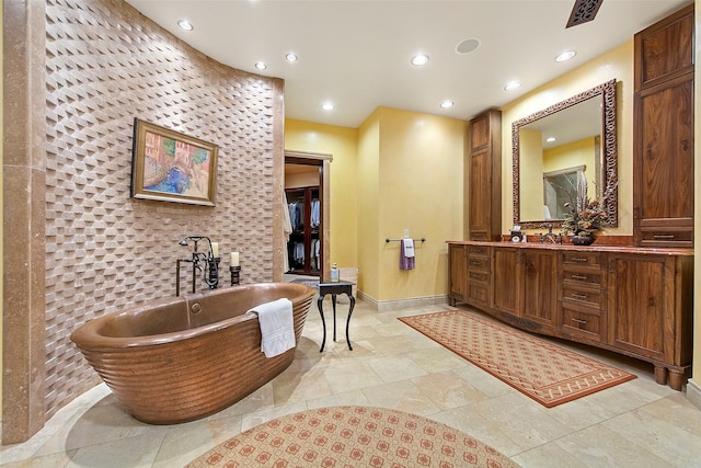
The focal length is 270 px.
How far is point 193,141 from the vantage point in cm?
264

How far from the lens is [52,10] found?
5.62ft

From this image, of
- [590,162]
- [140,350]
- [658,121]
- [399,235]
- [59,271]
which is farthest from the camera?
[399,235]

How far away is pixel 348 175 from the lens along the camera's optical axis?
15.1 feet

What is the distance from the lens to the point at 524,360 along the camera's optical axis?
7.76ft

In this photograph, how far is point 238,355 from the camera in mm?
1741

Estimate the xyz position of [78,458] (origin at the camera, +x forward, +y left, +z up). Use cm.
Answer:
(137, 140, -116)

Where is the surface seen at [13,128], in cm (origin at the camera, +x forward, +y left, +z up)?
(150, 191, 60)

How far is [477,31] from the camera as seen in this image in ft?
7.97

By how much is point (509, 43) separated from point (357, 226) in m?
3.06

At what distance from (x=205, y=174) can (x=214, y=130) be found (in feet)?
1.70

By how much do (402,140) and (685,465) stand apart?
377cm

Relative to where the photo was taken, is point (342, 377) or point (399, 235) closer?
point (342, 377)

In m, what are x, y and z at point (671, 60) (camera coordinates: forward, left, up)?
(2.18, -2.64, 1.42)

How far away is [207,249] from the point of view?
2.85 metres

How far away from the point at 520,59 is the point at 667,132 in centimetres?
144

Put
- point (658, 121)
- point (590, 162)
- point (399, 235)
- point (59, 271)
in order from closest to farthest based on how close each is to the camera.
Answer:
point (59, 271) < point (658, 121) < point (590, 162) < point (399, 235)

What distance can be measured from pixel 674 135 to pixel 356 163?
11.8ft

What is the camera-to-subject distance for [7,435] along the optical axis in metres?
1.47

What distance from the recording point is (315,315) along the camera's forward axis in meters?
3.81

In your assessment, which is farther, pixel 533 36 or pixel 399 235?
pixel 399 235

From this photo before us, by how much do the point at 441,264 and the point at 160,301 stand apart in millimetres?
3620

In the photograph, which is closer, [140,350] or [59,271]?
[140,350]
